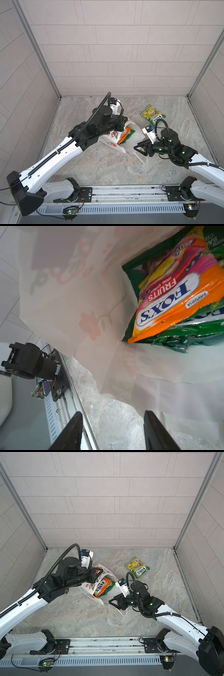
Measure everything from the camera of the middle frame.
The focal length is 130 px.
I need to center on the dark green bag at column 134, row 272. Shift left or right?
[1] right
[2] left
[1]
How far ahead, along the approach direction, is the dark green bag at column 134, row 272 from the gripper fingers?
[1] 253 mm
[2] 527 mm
[1]
